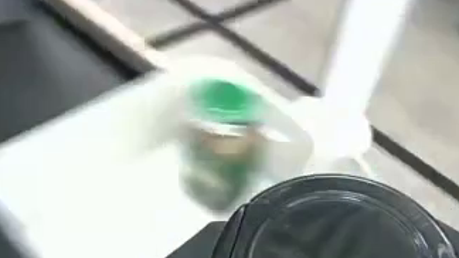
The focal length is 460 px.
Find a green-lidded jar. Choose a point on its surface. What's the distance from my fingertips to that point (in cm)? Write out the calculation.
Where the fingertips would meet: pixel (334, 243), depth ≈ 10.9 cm
Green-lidded jar: pixel (224, 129), depth ≈ 29.8 cm
Ahead = object depth − fingertip depth = 29.8 − 10.9 = 18.9 cm
Right of the fingertips ≈ -5.3 cm
Down from the fingertips ≈ -4.1 cm
Straight-line distance = √(ahead² + right² + down²) = √(18.9² + (-5.3)² + (-4.1)²) = 20.1 cm
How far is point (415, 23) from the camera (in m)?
2.46
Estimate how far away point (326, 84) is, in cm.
158.4
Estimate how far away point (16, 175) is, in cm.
29.0
